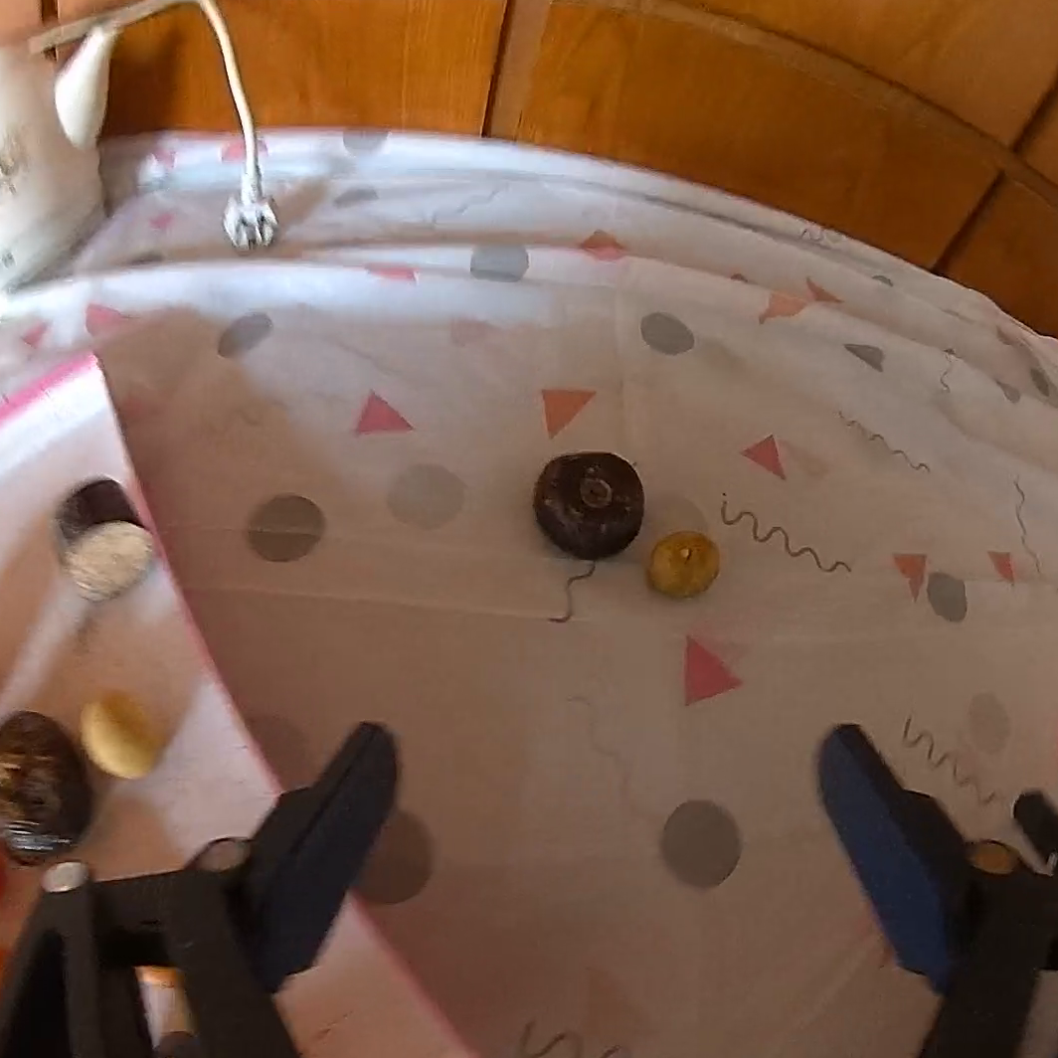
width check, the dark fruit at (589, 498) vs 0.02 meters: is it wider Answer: Yep.
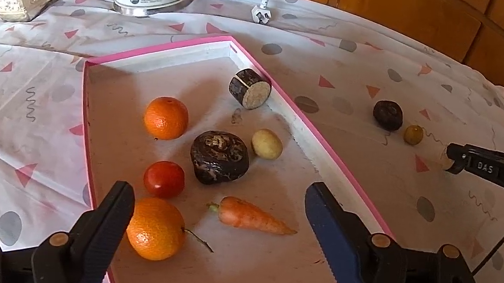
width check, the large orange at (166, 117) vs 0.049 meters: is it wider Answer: Nope.
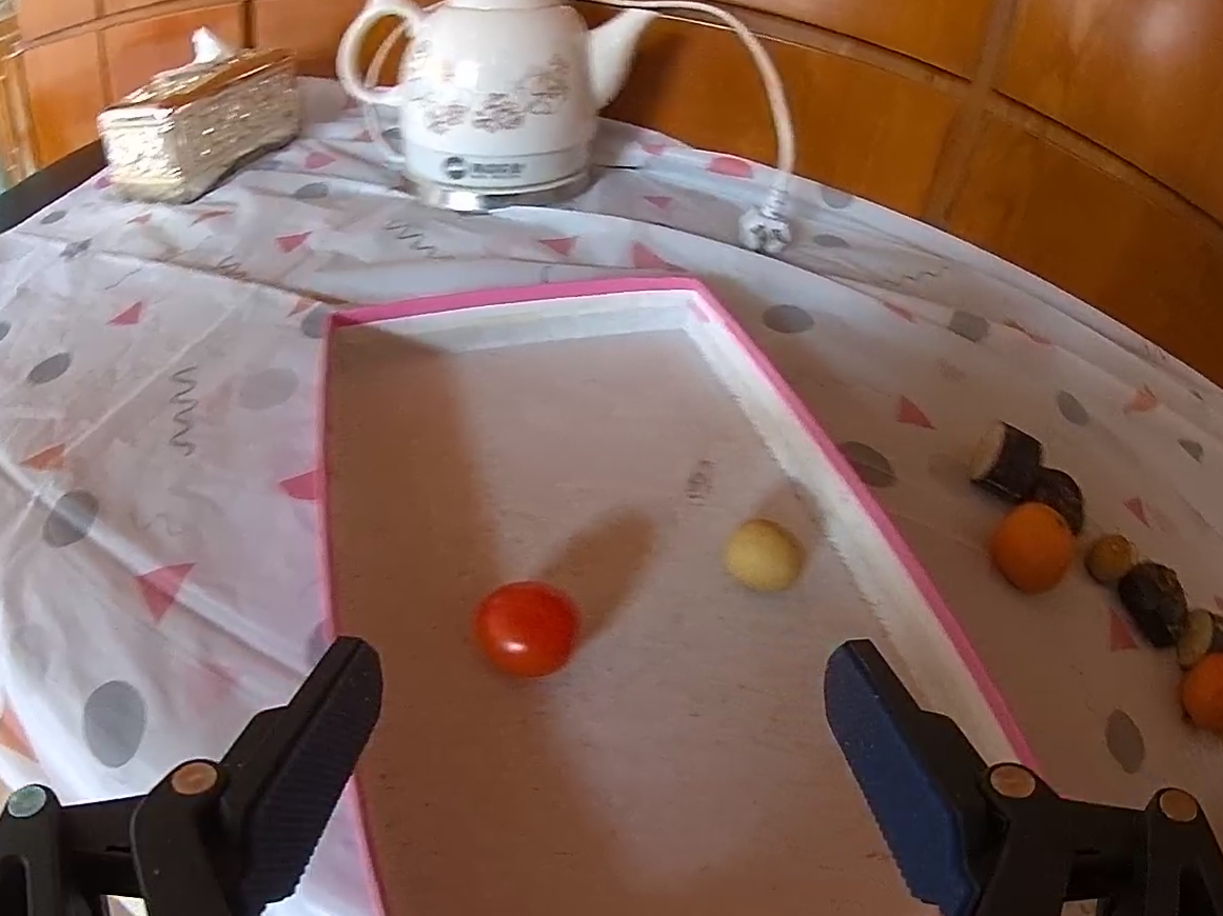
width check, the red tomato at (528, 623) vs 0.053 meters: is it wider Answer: Nope.
